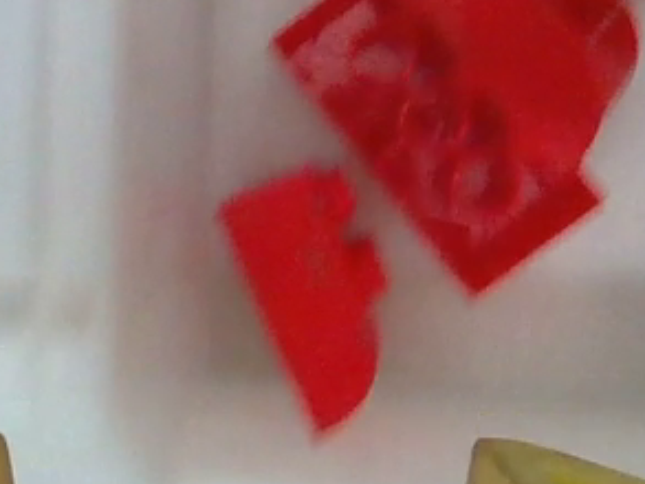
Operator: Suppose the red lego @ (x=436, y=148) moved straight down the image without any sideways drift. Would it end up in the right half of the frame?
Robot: Yes
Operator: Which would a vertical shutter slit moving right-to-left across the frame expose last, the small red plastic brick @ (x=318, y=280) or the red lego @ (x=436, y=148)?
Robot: The small red plastic brick
